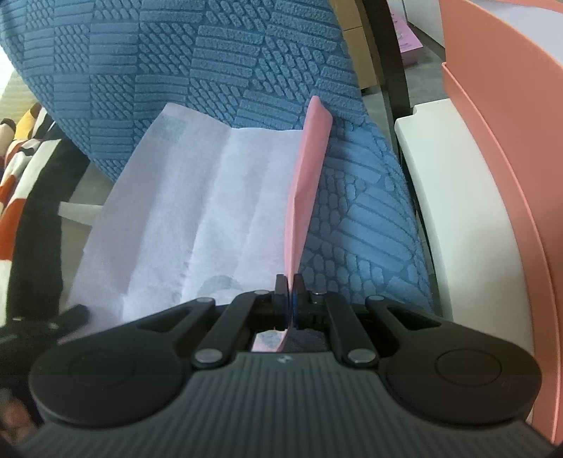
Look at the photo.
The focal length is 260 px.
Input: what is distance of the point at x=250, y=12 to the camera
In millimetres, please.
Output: Maybe 154 mm.
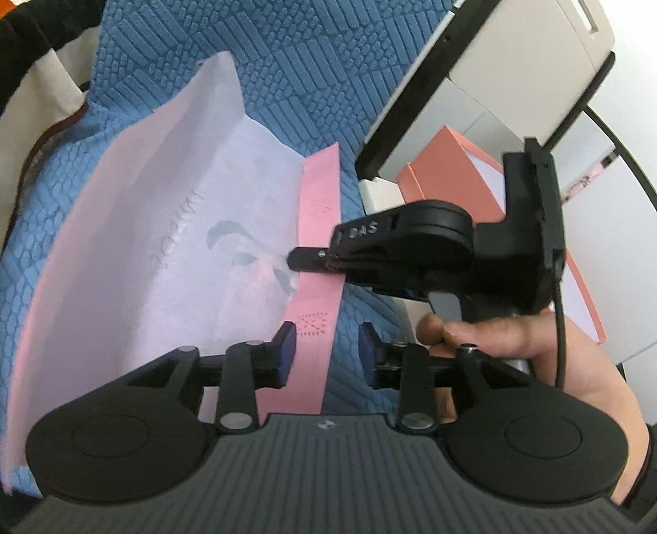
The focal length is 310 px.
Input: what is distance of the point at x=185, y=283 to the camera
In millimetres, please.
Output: Maybe 186 mm.
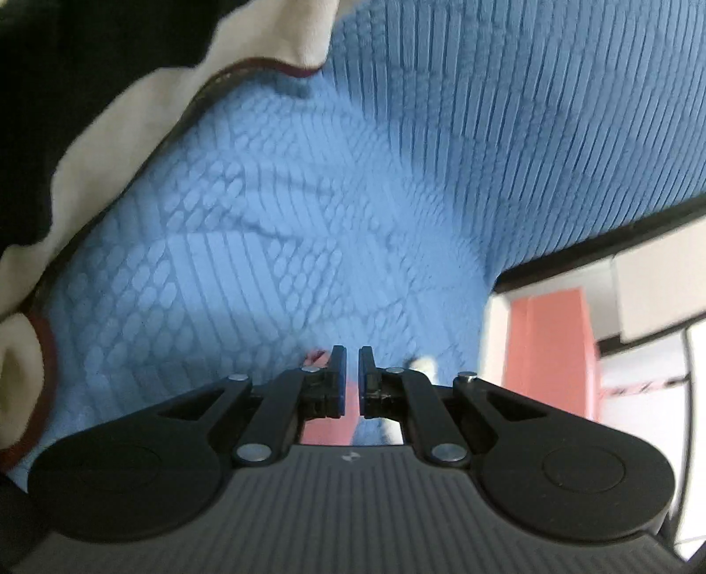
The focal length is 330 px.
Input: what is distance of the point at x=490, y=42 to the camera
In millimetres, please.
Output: Maybe 211 mm.
